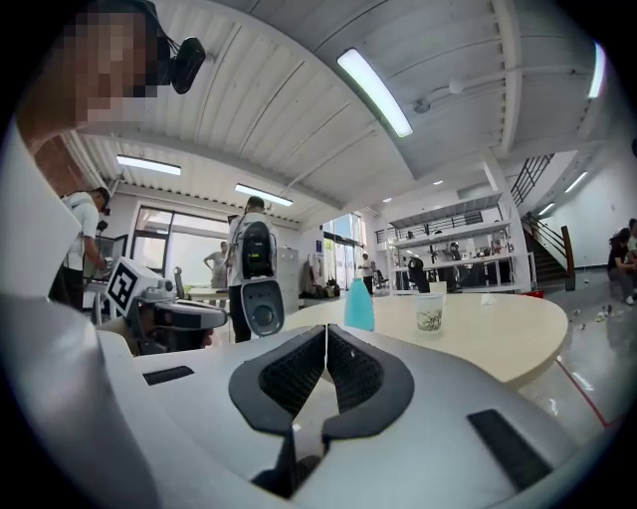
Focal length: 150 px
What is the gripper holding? Nothing
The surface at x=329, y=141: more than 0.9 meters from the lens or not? yes
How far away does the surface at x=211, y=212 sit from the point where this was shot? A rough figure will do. 3.5 meters
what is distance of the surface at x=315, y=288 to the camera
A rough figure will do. 4.9 meters
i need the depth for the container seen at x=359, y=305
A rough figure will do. 0.4 meters
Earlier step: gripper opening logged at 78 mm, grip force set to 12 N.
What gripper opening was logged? 78 mm
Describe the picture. A fisheye view over a gripper's dark jaws shows a pale round table with a blue bottle and a cup, in a bright white room with several people, shelves and a staircase.
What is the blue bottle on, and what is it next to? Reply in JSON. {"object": "blue bottle", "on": "table", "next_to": "cup"}
